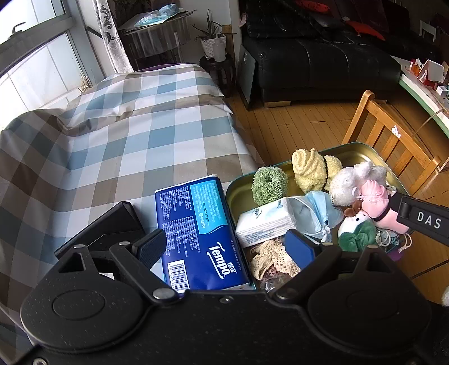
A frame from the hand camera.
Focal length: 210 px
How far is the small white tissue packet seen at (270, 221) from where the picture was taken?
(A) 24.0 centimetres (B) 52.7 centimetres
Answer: (A)
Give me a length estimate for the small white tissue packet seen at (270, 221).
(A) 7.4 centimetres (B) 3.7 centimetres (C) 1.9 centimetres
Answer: (A)
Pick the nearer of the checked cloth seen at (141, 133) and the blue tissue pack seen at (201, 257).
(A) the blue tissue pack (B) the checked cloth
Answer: (A)
